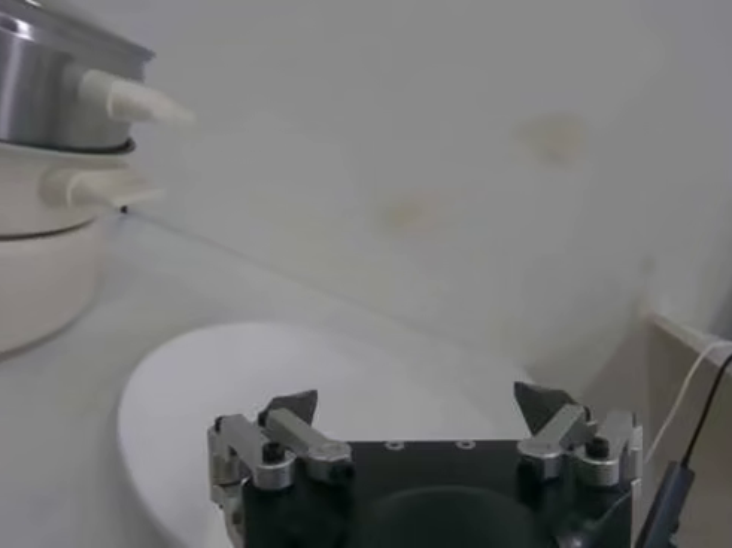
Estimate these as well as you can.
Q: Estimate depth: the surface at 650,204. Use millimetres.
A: around 671 mm
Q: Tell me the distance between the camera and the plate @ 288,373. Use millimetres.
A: around 444 mm
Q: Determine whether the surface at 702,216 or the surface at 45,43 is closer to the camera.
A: the surface at 45,43
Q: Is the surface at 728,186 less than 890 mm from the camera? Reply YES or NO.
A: YES
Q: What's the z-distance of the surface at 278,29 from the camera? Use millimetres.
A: around 642 mm
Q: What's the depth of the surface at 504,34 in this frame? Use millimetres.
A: around 625 mm
